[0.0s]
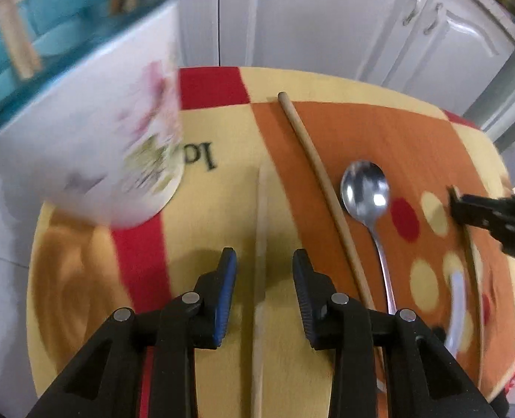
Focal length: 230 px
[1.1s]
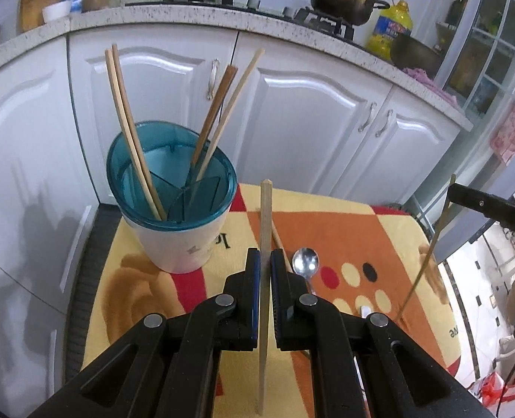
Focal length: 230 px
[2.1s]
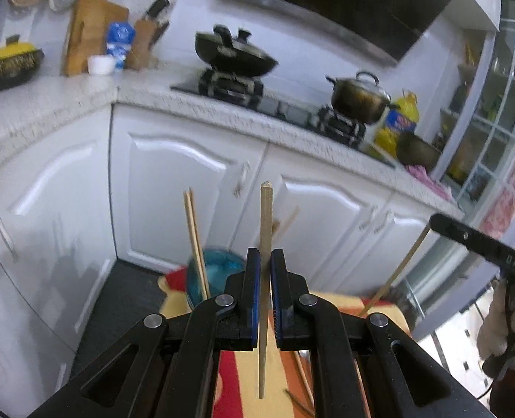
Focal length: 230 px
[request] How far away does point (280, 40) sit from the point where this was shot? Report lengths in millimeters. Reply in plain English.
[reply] It's about 844mm away.
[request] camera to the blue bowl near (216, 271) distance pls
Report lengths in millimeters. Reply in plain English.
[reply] 334mm.
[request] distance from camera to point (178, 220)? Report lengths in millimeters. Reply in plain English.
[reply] The depth is 723mm.
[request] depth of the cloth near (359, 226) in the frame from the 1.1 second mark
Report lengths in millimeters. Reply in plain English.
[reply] 384mm.
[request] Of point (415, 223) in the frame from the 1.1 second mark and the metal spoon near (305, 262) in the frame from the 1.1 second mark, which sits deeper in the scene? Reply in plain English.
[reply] Point (415, 223) in the frame from the 1.1 second mark is deeper.
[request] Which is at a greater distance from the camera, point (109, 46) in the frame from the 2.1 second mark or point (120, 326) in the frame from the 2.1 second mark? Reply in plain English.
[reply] Point (120, 326) in the frame from the 2.1 second mark, it's more distant.
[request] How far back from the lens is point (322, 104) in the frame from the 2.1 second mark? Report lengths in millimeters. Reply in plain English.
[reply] Maybe 1025mm.
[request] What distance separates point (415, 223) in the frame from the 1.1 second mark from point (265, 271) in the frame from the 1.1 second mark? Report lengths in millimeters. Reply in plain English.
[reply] Close to 484mm.
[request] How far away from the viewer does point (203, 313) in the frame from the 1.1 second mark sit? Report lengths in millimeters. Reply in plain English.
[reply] Around 73mm.
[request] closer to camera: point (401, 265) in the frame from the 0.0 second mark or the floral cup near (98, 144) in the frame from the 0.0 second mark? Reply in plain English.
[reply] The floral cup near (98, 144) in the frame from the 0.0 second mark, it seems.
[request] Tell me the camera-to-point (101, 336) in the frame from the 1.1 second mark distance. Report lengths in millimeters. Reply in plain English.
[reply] 180mm from the camera.
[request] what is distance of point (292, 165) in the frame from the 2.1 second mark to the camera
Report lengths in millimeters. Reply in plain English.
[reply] Roughly 611mm from the viewpoint.
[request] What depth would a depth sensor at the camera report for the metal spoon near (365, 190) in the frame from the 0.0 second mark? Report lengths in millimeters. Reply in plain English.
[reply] Estimated at 134mm.
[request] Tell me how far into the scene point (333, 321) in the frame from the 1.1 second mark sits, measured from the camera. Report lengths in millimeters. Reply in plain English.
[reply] Roughly 67mm from the viewpoint.
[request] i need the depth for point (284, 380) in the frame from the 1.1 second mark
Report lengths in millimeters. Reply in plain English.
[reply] Roughly 201mm from the viewpoint.
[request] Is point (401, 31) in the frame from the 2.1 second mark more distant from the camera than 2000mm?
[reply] no
